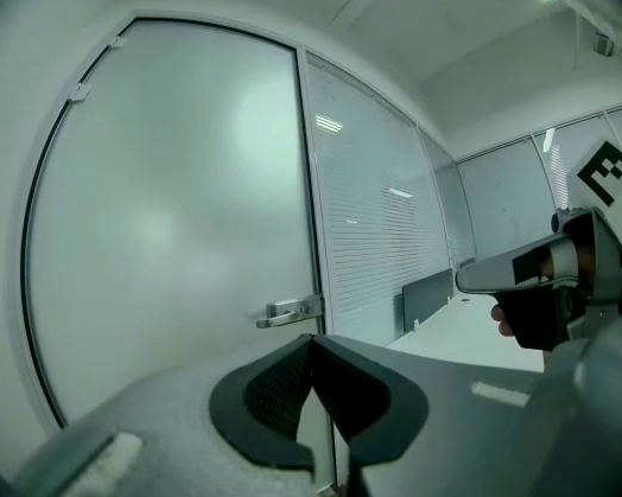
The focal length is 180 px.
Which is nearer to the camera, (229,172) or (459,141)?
(229,172)

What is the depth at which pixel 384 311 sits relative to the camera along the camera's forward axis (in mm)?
749

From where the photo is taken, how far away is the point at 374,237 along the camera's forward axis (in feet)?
2.51

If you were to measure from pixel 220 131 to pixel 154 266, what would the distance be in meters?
0.43

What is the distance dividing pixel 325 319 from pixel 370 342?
29.2 centimetres

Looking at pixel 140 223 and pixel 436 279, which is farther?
pixel 436 279

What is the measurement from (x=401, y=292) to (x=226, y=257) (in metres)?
0.81

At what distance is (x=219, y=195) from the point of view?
0.44 m

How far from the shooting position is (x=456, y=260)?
1.32 m

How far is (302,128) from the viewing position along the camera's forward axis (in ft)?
2.06

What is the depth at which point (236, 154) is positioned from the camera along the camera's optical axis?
477 millimetres

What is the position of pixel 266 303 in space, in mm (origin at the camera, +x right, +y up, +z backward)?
(-125, -154, -481)

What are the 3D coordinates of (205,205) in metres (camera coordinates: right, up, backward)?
(-0.273, 0.112, -0.419)

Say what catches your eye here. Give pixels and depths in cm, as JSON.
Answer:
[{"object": "handle", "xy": [291, 314], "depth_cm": 49.3}]

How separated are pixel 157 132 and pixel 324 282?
2.220 feet

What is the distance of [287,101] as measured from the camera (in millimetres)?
605

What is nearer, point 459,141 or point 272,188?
point 272,188

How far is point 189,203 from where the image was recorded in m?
0.40
